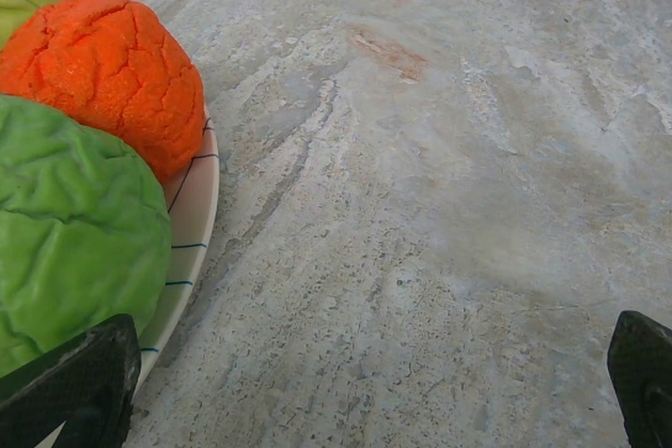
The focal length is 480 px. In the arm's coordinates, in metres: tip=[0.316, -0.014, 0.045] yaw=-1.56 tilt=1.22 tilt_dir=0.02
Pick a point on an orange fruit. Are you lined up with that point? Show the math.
Orange fruit: pixel (101, 77)
Going straight down, the gripper lands at: (378, 405)
Gap right in the image ≈ -0.072 m
Gap up in the image ≈ 0.064 m
Image right, in the arm's axes = (cos(yaw), sin(yaw)) = (cos(-1.56), sin(-1.56)) = (0.011, -1.000)
Image up, in the arm's axes = (-sin(yaw), cos(yaw)) = (1.000, 0.011)
Move = gap right × image right + gap up × image up = -0.072 × (0.011, -1.000) + 0.064 × (1.000, 0.011) = (0.063, 0.073) m
New position = tip + move = (0.316, -0.014) + (0.063, 0.073) = (0.379, 0.059) m
Distance to move = √(0.063² + 0.073²) = 0.096 m
Lined up (within 0.02 m)? 0.096 ≥ 0.02, so no
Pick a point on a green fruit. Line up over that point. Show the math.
Green fruit: pixel (52, 225)
Going straight down, the gripper lands at: (378, 405)
Gap right in the image ≈ -0.060 m
Gap up in the image ≈ 0.013 m
Image right, in the arm's axes = (cos(yaw), sin(yaw)) = (cos(-1.56), sin(-1.56)) = (0.011, -1.000)
Image up, in the arm's axes = (-sin(yaw), cos(yaw)) = (1.000, 0.011)
Move = gap right × image right + gap up × image up = -0.060 × (0.011, -1.000) + 0.013 × (1.000, 0.011) = (0.012, 0.060) m
New position = tip + move = (0.316, -0.014) + (0.012, 0.060) = (0.328, 0.046) m
Distance to move = √(0.012² + 0.060²) = 0.061 m
Already lined up (within 0.02 m)? 0.061 ≥ 0.02, so no
